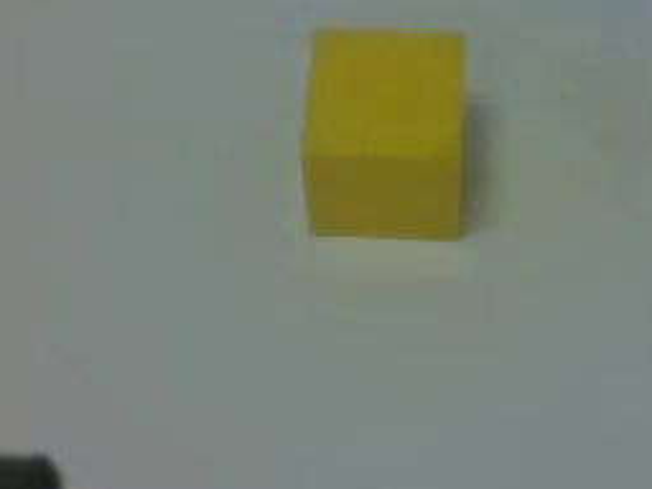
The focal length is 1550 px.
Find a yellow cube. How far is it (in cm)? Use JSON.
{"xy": [390, 87], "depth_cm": 39.1}
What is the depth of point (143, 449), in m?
0.369
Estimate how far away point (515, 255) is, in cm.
40.4
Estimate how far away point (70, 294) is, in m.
0.395
